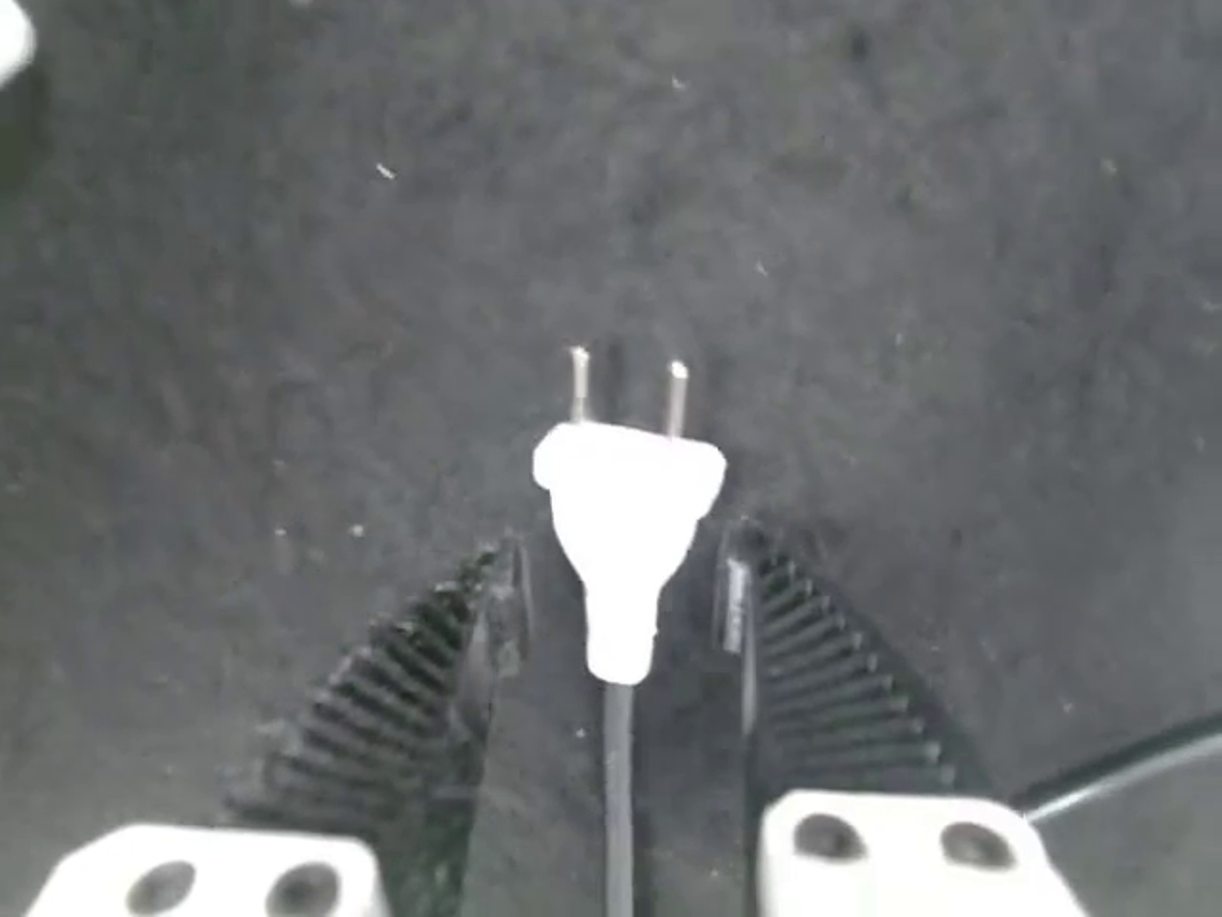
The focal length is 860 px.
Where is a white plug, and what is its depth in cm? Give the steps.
Pixel: (631, 488)
Opposite edges: (538, 482), (691, 540)
Apparent size = √((691 − 538)² + (540 − 482)²) = 164 px
True size ≈ 2.3 cm
Distance from the camera = focal length × true size / apparent size = 860 × 2.3 / 164 = 12.1 cm
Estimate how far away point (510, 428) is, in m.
0.122
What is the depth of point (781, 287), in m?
0.118
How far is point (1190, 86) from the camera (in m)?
0.113
